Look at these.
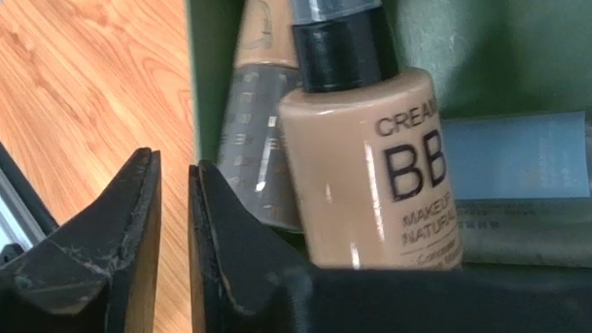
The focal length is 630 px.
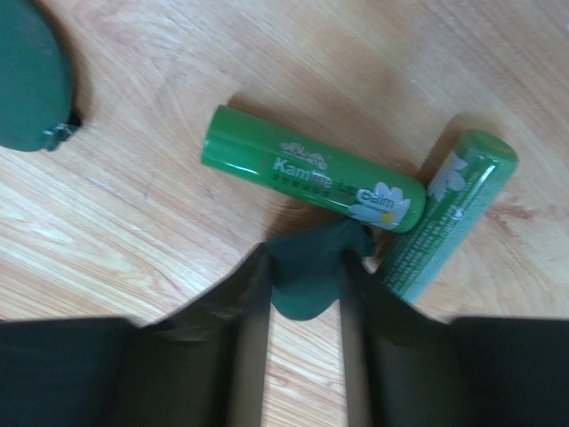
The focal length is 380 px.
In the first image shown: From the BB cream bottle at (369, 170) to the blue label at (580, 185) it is 5.3cm.
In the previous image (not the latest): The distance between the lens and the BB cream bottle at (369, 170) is 14.7cm.
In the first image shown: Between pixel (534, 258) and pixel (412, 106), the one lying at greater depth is pixel (534, 258).
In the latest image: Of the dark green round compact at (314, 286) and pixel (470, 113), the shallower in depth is pixel (470, 113).
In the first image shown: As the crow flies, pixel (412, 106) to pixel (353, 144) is 1.6cm.
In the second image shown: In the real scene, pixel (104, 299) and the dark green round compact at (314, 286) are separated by 10.5cm, point to point.
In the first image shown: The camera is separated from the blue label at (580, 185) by 16.5cm.
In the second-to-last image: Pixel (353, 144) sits 14.6cm from the camera.
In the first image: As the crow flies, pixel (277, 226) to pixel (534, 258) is 6.6cm.
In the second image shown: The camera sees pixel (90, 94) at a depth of 12.3cm.
